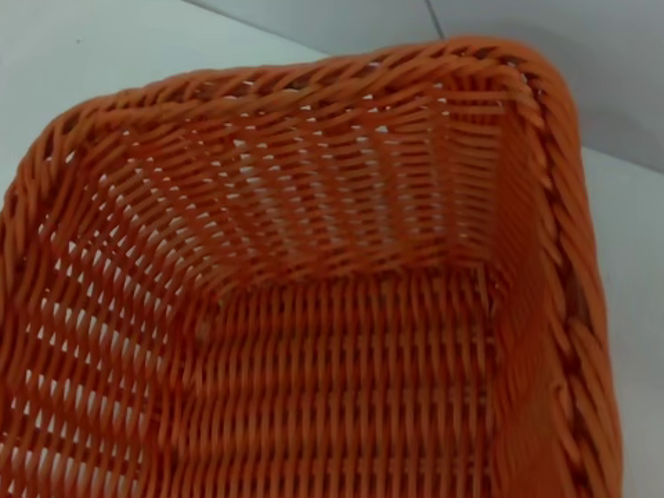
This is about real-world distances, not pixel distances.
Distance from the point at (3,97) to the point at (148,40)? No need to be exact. Approx. 4 inches.
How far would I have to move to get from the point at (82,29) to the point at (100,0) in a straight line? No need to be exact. Approx. 1 inch.
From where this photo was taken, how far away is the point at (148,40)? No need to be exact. Approx. 19 inches.
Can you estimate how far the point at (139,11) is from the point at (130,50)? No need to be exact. Approx. 1 inch.
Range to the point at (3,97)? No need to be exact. Approx. 20 inches.
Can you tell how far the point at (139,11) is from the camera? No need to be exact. Approx. 19 inches.
